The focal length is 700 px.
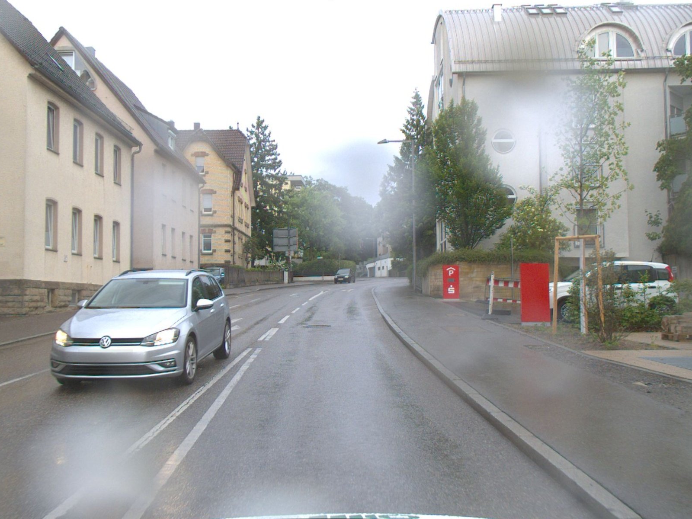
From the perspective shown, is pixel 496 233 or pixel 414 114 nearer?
pixel 496 233

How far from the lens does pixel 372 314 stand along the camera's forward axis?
2235cm

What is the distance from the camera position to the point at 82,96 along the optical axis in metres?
25.4

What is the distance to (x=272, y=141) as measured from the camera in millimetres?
75266

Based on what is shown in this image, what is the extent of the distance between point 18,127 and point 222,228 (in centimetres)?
3576

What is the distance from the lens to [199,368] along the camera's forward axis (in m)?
9.54

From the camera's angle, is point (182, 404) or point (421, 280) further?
point (421, 280)

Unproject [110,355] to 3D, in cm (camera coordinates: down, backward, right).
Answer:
(115, -873, -296)

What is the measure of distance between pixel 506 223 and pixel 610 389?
28.1 metres

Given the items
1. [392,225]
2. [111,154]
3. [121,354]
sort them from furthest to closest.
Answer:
[392,225], [111,154], [121,354]

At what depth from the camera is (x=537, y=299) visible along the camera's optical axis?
54.0 feet

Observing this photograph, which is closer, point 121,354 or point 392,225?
point 121,354

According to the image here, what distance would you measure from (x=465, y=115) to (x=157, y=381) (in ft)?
89.5

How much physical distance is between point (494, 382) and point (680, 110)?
112 ft

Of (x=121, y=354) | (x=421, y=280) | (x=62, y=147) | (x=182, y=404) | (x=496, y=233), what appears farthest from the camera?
(x=421, y=280)

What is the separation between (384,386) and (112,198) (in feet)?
72.3

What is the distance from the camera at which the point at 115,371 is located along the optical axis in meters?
8.77

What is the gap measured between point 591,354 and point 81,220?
1969cm

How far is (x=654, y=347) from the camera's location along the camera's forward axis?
11.9 meters

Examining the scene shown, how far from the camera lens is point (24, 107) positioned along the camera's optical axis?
20.8 meters

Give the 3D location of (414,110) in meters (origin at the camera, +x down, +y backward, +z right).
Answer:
(-9.81, -48.16, 4.71)

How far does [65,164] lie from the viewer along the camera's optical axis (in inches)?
926

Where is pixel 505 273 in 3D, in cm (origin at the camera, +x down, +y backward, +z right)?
(59, -3060, 694)
